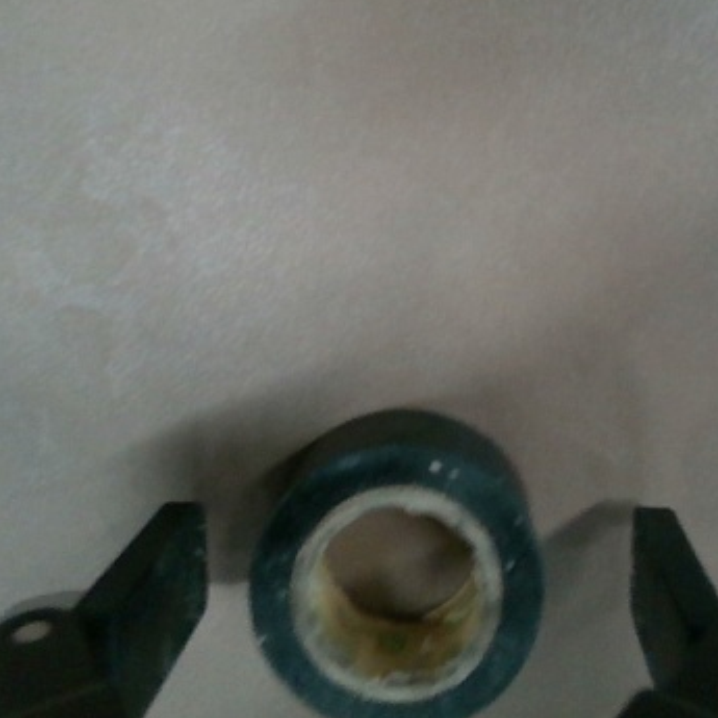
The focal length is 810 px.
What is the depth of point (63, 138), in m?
0.139
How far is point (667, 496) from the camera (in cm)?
15.2
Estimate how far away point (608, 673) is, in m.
0.159
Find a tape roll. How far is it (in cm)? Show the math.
Location: (400, 635)
Edge pixels: (274, 516), (536, 633)
Apparent span = √((536 - 274)² + (633 - 516)²) = 287 px
True span ≈ 4.8 cm
Depth = focal length × true span / apparent span = 810 × 4.8 / 287 = 13.5 cm
